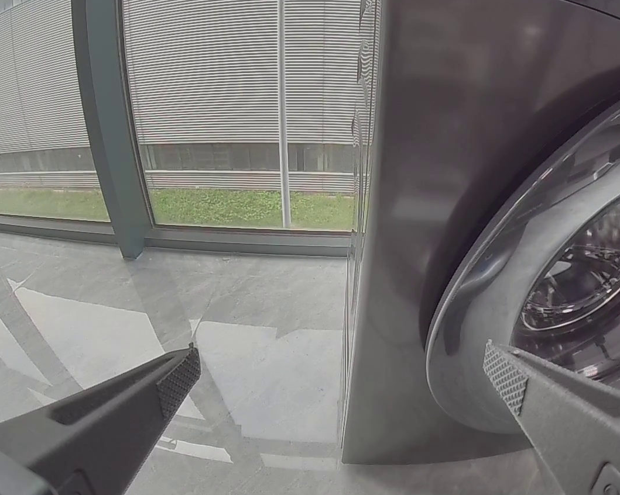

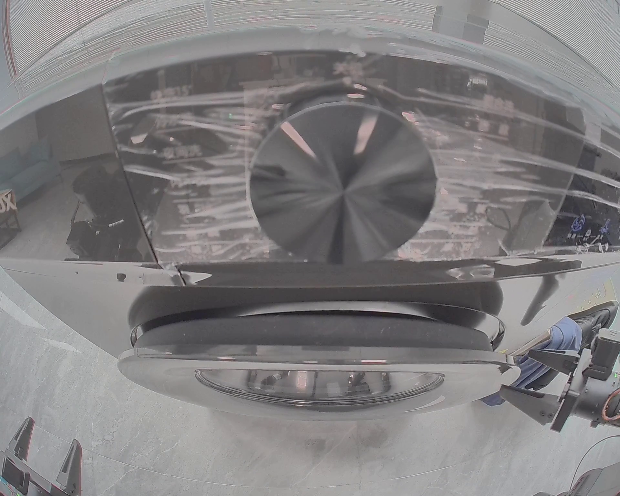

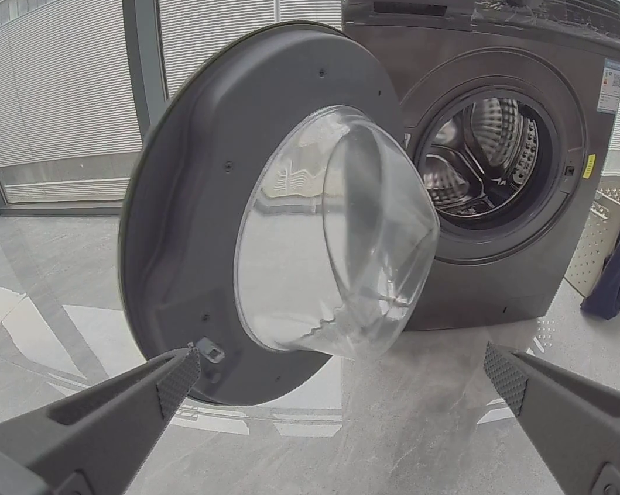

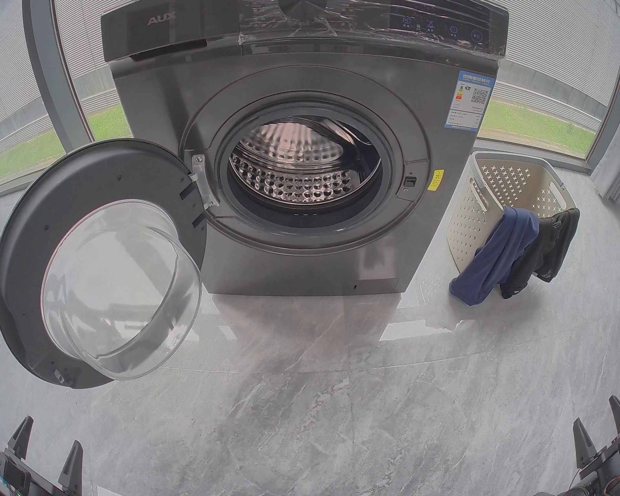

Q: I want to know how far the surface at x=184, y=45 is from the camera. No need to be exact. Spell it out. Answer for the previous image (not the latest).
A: one hundred six centimetres
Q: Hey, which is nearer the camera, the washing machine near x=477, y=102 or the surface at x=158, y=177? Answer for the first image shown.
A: the washing machine near x=477, y=102
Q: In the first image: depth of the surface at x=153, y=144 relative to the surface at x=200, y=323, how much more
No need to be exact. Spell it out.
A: fifteen centimetres
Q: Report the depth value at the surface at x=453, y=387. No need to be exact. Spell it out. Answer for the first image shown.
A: twenty-eight centimetres
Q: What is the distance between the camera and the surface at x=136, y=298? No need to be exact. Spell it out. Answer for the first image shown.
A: ninety-two centimetres
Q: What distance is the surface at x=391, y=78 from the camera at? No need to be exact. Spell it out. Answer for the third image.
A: forty-four centimetres
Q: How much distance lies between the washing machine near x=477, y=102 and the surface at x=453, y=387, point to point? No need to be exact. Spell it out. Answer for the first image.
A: twenty-seven centimetres
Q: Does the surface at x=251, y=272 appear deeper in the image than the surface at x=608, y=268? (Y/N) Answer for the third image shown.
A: N
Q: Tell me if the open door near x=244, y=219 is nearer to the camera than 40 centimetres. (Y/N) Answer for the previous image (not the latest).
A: Y
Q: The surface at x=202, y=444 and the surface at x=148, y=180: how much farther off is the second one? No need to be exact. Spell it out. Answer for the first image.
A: fifty-one centimetres
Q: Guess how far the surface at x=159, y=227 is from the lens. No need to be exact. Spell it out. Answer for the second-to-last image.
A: twenty centimetres
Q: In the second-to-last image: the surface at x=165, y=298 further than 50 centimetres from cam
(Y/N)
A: N
